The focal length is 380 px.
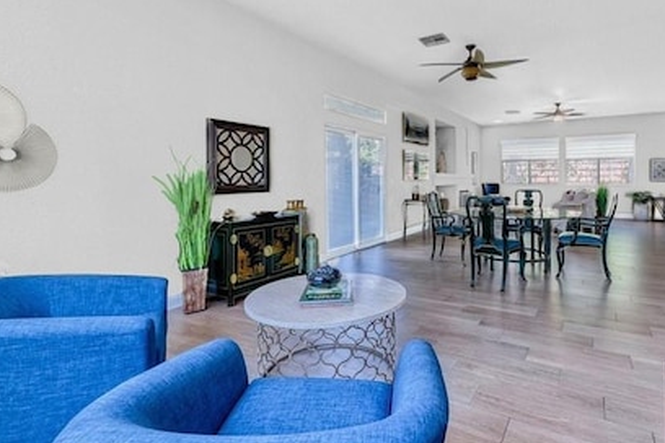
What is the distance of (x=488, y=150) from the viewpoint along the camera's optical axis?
1101 cm

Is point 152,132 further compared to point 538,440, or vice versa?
point 152,132

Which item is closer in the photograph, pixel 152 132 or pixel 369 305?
pixel 369 305

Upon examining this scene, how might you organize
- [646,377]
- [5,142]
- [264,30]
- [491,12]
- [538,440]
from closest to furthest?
[538,440] < [646,377] < [5,142] < [491,12] < [264,30]

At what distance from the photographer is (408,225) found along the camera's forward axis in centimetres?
771

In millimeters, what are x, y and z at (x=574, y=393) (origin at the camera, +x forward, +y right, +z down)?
(1951, 1344, 936)

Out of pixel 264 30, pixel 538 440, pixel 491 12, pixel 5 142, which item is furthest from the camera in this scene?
pixel 264 30

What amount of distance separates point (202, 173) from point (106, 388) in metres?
2.39

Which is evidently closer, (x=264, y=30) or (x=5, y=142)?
(x=5, y=142)

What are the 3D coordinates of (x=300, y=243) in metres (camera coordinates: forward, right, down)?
(4.67, -0.30, 0.22)

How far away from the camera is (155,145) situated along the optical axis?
3617mm

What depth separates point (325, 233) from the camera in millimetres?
5481

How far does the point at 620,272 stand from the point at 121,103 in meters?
5.54

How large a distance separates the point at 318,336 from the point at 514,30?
3965 mm

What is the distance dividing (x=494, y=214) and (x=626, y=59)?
337 centimetres

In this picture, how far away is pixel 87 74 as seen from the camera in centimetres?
318

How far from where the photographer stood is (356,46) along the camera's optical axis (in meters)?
4.96

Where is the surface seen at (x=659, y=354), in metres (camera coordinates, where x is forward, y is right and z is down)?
(2.23, 2.18, 0.88)

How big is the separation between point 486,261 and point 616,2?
3.45 metres

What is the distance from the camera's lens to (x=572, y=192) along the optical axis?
9059mm

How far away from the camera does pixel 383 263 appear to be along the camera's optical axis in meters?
5.37

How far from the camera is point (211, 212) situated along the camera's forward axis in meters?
4.02

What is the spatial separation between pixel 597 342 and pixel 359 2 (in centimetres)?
372
